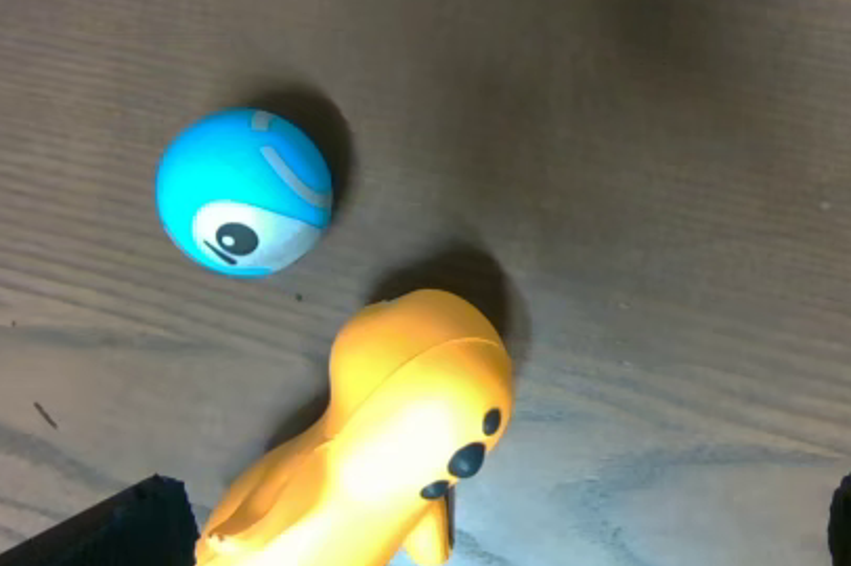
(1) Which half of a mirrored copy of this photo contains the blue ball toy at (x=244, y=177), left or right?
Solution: Right.
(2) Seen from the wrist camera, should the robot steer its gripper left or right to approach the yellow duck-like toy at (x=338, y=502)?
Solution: Left.
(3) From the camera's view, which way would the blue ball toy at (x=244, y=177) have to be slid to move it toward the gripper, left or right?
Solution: Right.
